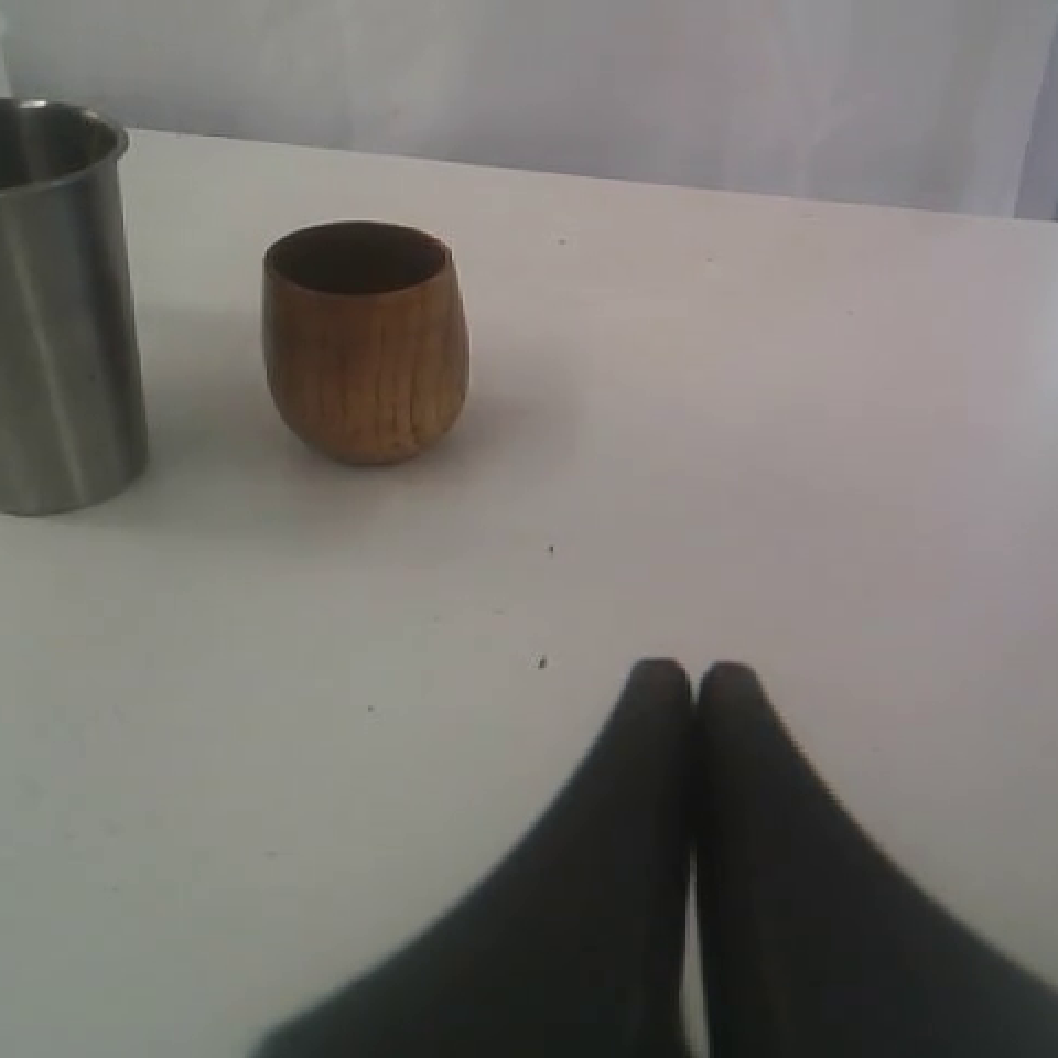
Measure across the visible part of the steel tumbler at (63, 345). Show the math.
Actual size ≈ 14.5 cm
Opposite edges: (63, 104), (63, 510)
Size in the image = 510 - 104 = 406 px
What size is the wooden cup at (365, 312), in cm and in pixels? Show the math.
Actual size ≈ 10.5 cm
Opposite edges: (365, 221), (365, 463)
Size in the image = 463 - 221 = 242 px
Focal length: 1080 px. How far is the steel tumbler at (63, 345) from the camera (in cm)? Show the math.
Depth = focal length · actual size / size in the image = 1080 · 14.5 / 406 = 38.6 cm
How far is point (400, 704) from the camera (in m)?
0.349
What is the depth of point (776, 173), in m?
0.792
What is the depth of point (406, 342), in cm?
42.5
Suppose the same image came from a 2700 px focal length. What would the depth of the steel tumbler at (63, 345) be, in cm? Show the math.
Depth = focal length · actual size / size in the image = 2700 · 14.5 / 406 = 96.4 cm
